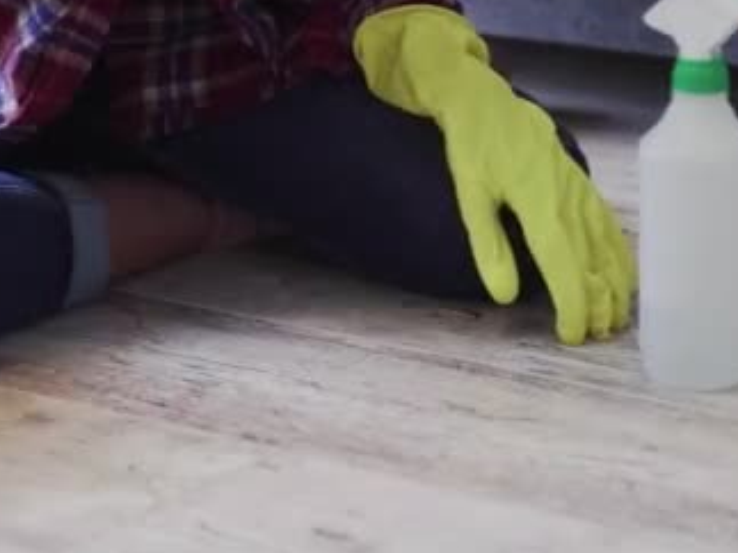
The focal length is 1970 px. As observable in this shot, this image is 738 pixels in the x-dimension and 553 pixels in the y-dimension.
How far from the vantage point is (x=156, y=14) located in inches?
53.5

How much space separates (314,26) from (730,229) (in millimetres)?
388

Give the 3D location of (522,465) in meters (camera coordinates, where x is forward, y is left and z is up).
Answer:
(1.07, -0.08, -0.10)

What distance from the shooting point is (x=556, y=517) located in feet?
3.30

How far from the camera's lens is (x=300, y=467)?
3.55 feet

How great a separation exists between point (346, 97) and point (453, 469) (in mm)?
384

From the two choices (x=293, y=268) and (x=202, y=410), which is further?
(x=293, y=268)

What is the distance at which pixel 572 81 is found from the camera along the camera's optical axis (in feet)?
6.51

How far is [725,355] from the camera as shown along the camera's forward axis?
3.79 ft

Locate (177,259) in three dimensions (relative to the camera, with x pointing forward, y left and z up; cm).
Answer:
(144, 14, 1)

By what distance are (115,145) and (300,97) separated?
142mm

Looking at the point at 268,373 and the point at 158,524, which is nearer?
the point at 158,524

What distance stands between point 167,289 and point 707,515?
508 mm

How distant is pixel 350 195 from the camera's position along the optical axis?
1351 millimetres

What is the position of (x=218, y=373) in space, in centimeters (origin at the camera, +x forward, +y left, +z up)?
(122, 9, -6)

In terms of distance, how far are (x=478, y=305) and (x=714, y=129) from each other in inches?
10.5

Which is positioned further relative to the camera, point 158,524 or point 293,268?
point 293,268

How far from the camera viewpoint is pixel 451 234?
1.31 meters

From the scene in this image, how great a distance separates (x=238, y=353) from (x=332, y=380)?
83 mm

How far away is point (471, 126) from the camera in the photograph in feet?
4.28

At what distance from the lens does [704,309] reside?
1.14 m
